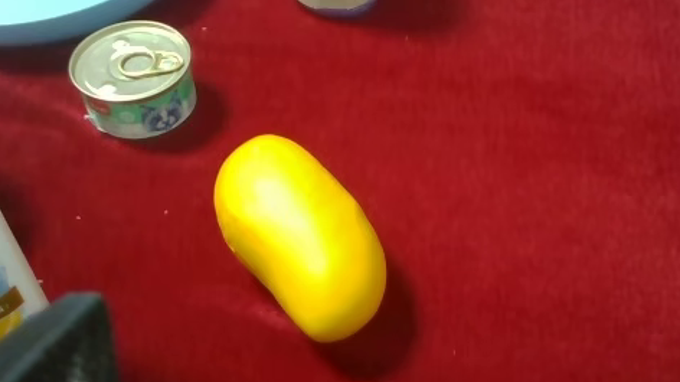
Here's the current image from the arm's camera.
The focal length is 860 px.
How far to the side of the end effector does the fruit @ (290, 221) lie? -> 0.063 m left
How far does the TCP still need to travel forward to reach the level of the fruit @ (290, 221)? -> Approx. 0.255 m
